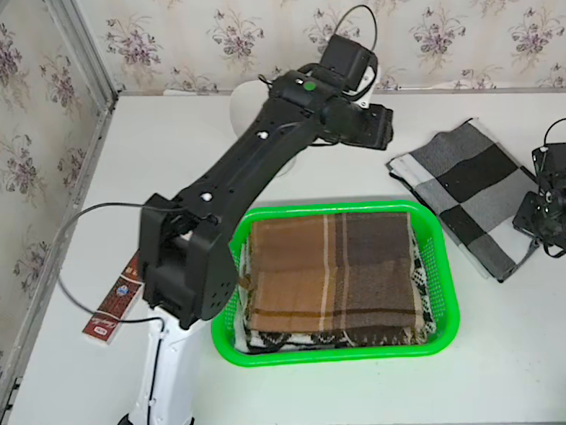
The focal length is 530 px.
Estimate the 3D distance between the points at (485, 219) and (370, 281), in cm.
28.2
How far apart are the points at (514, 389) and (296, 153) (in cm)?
53.0
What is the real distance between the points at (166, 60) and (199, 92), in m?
0.106
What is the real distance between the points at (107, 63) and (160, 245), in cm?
80.7
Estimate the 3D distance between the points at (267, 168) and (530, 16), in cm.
80.1
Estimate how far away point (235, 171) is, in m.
0.564
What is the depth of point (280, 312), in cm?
78.7
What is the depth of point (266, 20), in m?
1.128
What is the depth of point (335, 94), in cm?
64.8
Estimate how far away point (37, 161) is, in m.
0.990
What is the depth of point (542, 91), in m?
1.271
